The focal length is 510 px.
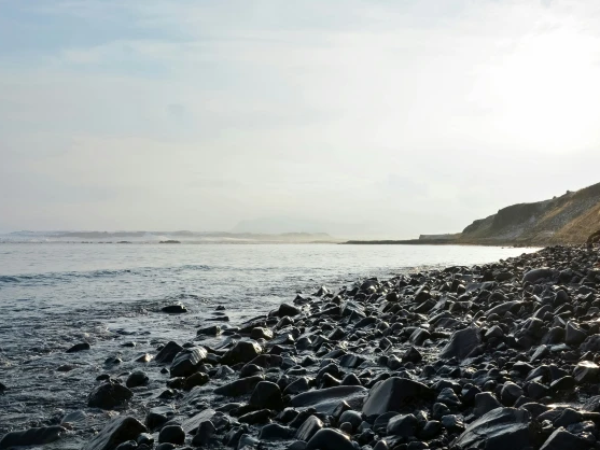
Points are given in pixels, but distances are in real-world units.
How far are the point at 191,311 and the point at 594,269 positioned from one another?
10.3 metres

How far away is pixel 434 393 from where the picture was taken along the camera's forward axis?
5022 mm

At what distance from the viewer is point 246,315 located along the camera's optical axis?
42.8 ft

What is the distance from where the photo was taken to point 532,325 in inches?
270

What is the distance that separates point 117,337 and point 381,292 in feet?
26.4

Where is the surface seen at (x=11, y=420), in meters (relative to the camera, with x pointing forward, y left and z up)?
(5.54, 3.10, -2.11)

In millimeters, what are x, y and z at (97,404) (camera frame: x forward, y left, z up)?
(5998, 2368, -2106)

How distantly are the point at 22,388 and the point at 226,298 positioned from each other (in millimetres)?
9994

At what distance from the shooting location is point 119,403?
20.0 feet

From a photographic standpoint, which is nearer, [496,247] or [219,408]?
[219,408]

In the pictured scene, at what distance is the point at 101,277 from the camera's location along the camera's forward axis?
76.9ft

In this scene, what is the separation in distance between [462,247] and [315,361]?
66.6m

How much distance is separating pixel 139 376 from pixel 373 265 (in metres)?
26.4

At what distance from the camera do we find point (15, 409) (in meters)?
5.91

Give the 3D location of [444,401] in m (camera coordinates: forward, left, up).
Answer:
(4.79, -1.39, -1.70)

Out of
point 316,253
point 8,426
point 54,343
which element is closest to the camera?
point 8,426

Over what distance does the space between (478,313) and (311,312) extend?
4.51m

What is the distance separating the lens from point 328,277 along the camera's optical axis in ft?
79.3

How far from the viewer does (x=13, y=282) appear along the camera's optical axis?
20291 mm

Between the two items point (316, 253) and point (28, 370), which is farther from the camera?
point (316, 253)

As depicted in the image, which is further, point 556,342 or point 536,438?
point 556,342

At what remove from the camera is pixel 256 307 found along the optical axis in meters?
14.7

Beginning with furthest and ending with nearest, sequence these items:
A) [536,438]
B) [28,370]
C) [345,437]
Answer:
[28,370] → [345,437] → [536,438]
